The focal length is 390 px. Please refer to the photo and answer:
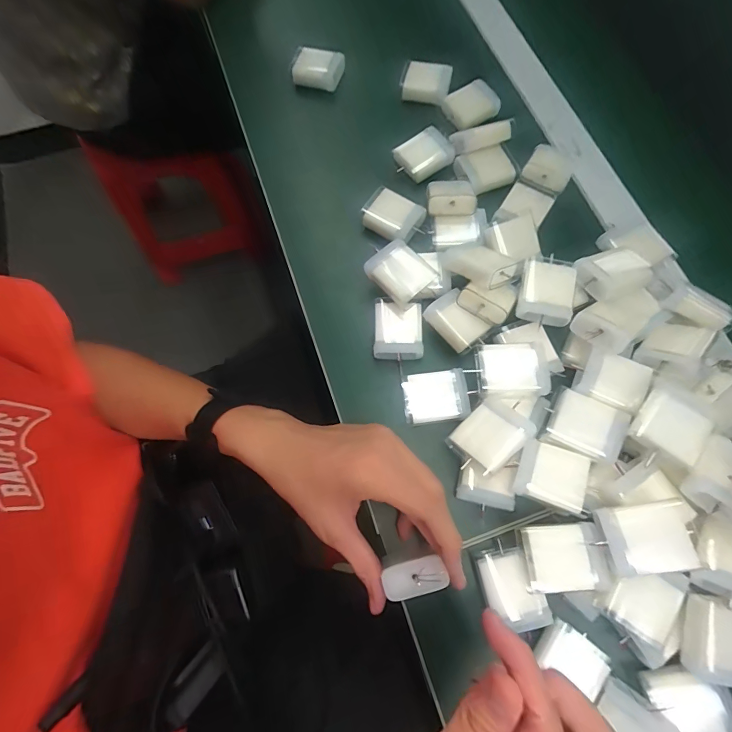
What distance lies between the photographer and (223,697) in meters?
0.368

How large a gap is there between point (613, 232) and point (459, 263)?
0.151 m

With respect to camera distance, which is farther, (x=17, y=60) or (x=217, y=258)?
(x=217, y=258)

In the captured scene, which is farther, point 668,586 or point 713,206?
point 713,206

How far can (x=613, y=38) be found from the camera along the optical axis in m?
0.606

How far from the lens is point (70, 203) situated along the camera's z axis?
138.7cm

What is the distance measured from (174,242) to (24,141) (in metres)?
0.739

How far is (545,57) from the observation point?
0.622 metres

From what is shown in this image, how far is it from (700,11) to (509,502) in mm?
816

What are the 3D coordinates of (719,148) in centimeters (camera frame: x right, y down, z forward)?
(67.8, -41.8, 75.3)

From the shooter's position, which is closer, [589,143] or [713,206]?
[589,143]

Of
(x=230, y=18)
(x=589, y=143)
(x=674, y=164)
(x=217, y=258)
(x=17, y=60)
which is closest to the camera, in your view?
(x=589, y=143)

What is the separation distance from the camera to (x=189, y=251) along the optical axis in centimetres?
127.7

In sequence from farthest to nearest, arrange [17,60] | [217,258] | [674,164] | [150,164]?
[217,258], [150,164], [674,164], [17,60]

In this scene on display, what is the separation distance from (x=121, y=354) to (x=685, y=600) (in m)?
0.497

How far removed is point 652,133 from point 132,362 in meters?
0.953

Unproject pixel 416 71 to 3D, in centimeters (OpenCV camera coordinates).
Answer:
(5.4, -31.6, 42.2)

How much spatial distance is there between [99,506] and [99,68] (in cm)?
82.0

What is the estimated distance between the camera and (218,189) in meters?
1.035

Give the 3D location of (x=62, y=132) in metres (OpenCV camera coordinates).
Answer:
(-1.013, -0.779, 1.311)

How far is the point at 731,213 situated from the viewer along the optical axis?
809mm

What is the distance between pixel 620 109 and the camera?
0.705 metres

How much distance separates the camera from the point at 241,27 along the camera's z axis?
57.2 cm
